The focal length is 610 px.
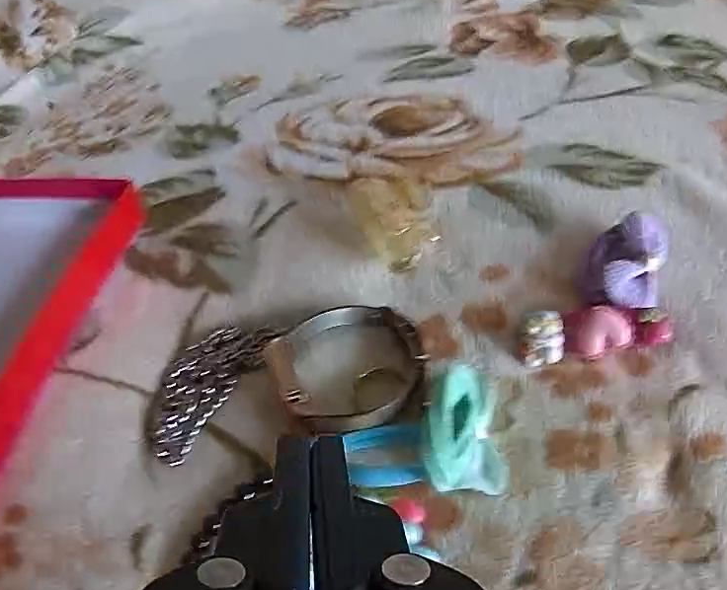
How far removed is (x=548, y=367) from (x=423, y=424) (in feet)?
0.182

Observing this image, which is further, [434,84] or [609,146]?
[434,84]

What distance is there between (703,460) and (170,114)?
15.23 inches

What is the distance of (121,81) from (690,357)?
464mm

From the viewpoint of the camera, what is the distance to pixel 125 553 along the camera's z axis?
0.181 metres

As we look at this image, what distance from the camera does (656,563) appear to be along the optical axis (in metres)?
0.157

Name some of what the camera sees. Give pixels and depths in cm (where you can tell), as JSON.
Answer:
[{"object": "purple knitted charm", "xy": [625, 258], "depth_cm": 23.6}, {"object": "gold bangle-style watch", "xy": [347, 371]}, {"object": "silver rhinestone leaf clip", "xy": [195, 400], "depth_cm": 23.4}, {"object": "yellow translucent clip", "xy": [392, 218], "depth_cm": 26.4}, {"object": "small pink charm", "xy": [608, 328], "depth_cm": 21.5}]

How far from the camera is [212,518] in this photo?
19.1 cm

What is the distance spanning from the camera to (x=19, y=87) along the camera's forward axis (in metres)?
0.480

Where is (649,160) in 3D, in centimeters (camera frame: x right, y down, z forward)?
(15.7, -7.2, 30.0)

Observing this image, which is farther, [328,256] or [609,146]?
[609,146]

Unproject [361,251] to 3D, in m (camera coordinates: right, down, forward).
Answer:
(-0.001, -0.020, 0.280)

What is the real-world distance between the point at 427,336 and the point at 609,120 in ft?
0.642

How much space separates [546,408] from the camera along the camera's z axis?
0.208 metres

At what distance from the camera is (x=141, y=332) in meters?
0.266

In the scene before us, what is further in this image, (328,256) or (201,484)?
(328,256)

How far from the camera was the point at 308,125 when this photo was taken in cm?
36.0

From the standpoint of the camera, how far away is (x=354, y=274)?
27.1 centimetres
